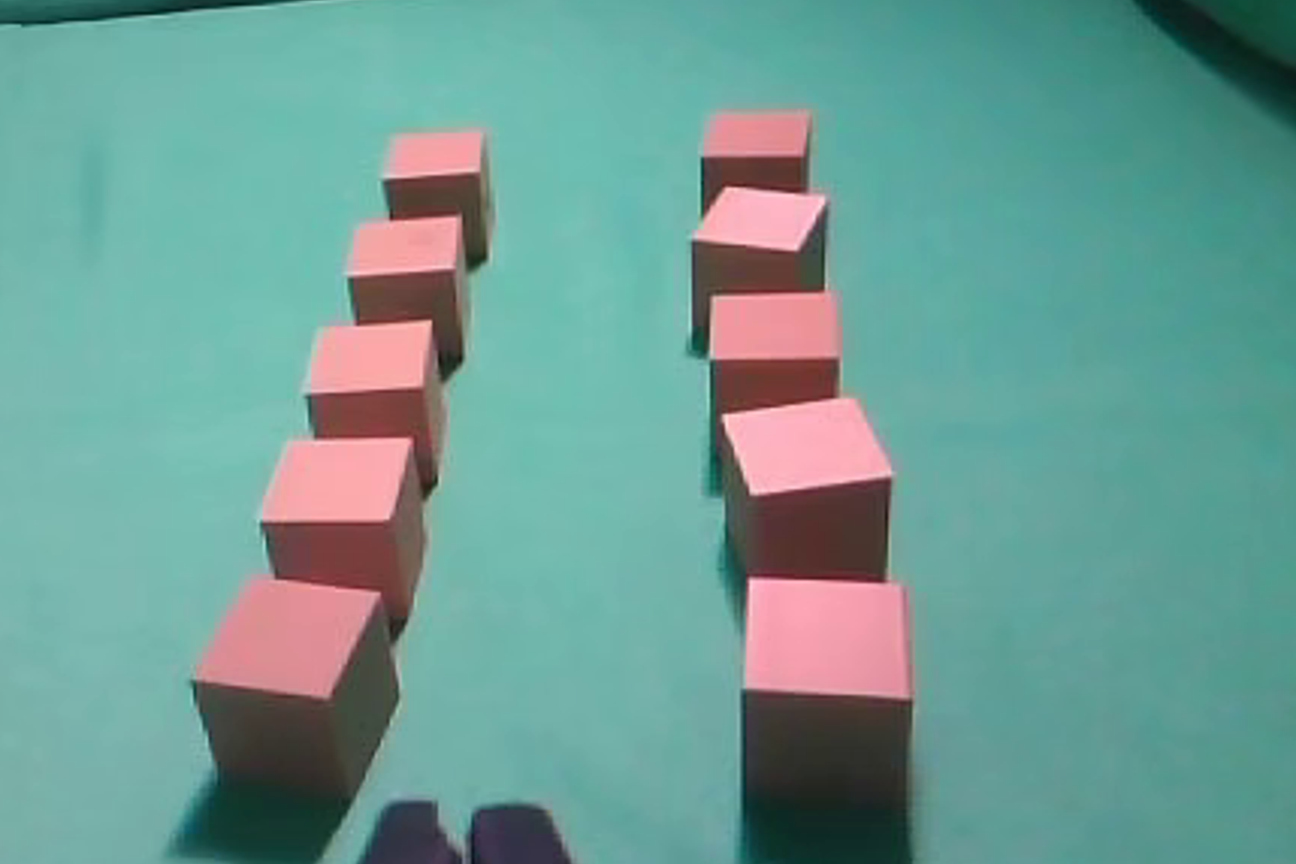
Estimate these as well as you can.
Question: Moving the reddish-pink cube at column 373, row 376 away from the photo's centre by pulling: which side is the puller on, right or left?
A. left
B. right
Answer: A

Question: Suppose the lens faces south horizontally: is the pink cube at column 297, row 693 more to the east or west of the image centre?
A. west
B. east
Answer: B

